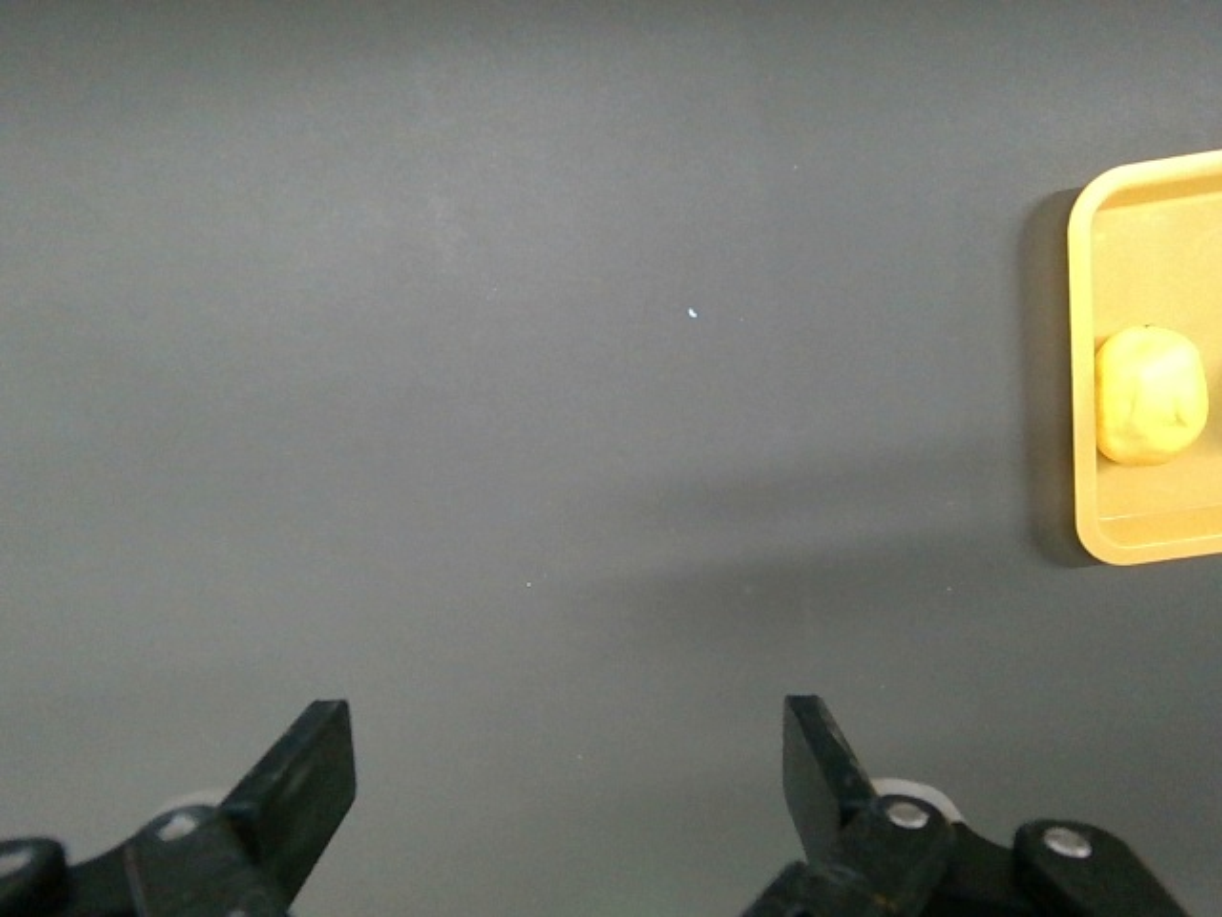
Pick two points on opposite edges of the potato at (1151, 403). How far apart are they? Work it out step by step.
True span ≈ 9.0 cm
Edge pixels: (1151, 325), (1151, 465)
Apparent span = 465 − 325 = 140 px
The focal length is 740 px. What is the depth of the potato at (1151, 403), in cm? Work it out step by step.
Depth = focal length × true span ÷ apparent span = 740 × 9.0 ÷ 140 = 47.6 cm
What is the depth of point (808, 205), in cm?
48.5
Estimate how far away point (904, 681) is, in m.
0.549
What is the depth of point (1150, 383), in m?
0.460
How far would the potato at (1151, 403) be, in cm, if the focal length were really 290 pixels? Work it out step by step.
Depth = focal length × true span ÷ apparent span = 290 × 9.0 ÷ 140 = 18.6 cm
